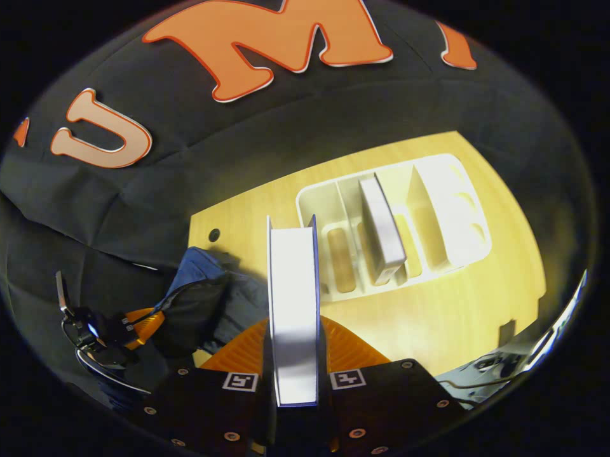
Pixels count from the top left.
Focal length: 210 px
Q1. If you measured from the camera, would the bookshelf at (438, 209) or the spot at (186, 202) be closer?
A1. bookshelf at (438, 209)

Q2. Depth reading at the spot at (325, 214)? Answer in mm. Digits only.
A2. 490

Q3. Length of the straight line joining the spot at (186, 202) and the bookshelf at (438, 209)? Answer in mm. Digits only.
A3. 760

